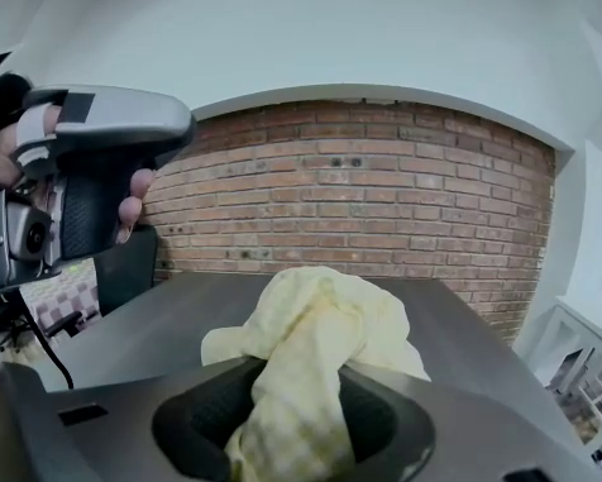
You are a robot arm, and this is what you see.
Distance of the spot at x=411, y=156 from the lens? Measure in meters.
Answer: 0.618m
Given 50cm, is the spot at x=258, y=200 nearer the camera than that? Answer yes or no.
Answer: No
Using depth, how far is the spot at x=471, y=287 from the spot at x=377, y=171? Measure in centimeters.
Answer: 64.4cm
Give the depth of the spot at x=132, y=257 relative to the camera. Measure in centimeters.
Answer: 68.0cm
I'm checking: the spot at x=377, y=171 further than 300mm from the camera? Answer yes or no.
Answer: Yes
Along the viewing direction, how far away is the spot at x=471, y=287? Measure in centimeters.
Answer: 66.4cm
